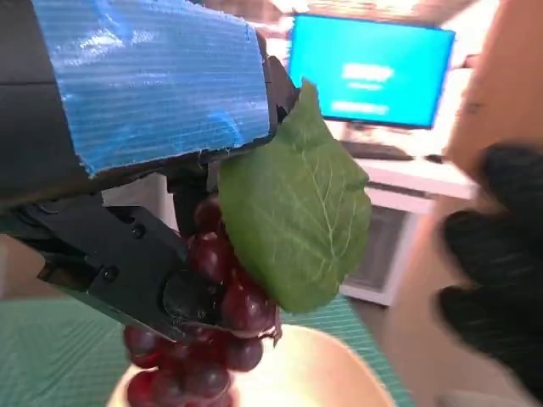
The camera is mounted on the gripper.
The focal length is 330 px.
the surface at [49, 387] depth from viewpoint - 31.1cm
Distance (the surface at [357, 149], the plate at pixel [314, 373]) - 101.2cm
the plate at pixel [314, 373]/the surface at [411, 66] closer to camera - the plate at pixel [314, 373]
